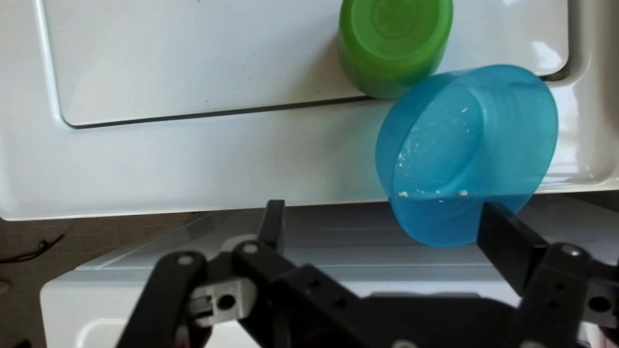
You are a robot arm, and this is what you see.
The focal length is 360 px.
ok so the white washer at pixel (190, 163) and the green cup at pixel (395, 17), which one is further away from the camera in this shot the white washer
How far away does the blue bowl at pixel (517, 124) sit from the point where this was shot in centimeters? approximately 24.3 centimeters
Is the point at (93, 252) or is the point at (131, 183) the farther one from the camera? the point at (93, 252)
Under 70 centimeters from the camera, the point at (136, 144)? yes
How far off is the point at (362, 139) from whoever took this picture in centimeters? approximately 28.9 centimeters
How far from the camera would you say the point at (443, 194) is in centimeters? approximately 27.7 centimeters
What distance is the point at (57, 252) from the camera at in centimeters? approximately 150.8 centimeters
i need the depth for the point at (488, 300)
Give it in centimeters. approximately 9.5 centimeters
